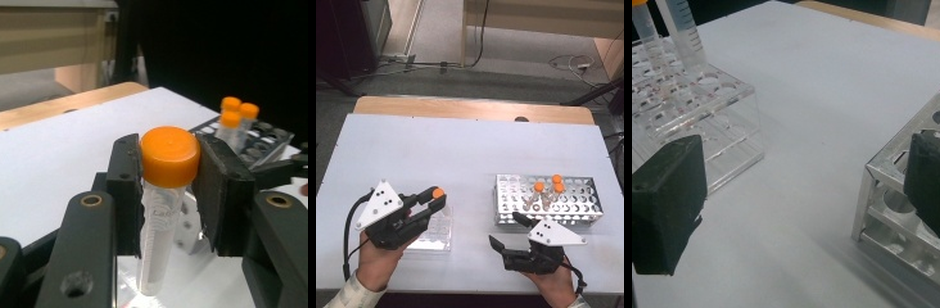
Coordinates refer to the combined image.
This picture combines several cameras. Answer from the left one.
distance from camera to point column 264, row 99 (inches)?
~45.5 inches.

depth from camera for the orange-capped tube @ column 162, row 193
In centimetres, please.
~10.7 centimetres.

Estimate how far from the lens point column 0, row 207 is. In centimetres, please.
~31.0 centimetres.

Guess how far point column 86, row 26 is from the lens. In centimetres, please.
~166.7 centimetres.

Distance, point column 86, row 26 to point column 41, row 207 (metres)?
~1.613 metres.

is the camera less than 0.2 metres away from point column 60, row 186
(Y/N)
N.

